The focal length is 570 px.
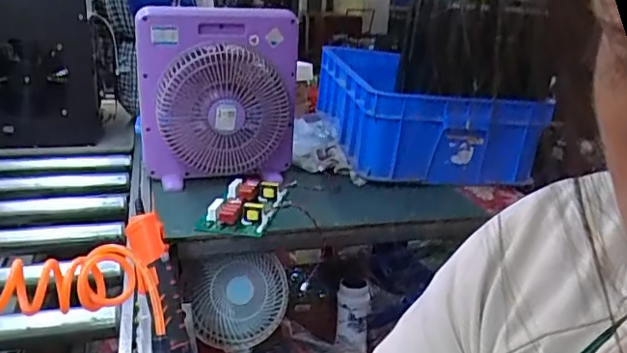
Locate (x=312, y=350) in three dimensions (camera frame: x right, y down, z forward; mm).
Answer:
(-3, 357, 1165)

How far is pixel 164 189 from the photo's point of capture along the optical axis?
3.701ft

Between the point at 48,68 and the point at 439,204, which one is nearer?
the point at 439,204

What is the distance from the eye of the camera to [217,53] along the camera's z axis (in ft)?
3.470

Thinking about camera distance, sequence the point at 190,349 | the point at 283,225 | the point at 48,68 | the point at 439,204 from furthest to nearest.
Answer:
the point at 48,68
the point at 439,204
the point at 283,225
the point at 190,349

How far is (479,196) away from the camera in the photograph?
1205mm

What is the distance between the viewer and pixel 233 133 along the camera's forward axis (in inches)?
43.76

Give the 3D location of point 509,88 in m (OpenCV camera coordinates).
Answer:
(0.406, -0.183, 1.178)

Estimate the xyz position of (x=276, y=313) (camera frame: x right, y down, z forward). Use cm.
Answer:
(-7.3, 26.9, 111.4)

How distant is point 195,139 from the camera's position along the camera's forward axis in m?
1.076

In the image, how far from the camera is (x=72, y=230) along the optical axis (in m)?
1.018

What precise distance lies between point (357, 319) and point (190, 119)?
0.577 m

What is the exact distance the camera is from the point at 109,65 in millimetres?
1507

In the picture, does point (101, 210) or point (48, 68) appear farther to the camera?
point (48, 68)

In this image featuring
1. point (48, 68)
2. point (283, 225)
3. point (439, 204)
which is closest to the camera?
point (283, 225)

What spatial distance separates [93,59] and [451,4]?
0.908 meters

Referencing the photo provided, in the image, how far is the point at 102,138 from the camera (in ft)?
4.768

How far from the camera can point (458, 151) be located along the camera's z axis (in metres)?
1.201

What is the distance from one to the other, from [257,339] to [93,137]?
713mm

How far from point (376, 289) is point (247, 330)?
0.386 meters

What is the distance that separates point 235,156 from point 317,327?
21.07 inches

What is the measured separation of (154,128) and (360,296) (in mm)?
578

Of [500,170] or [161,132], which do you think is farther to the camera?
[500,170]
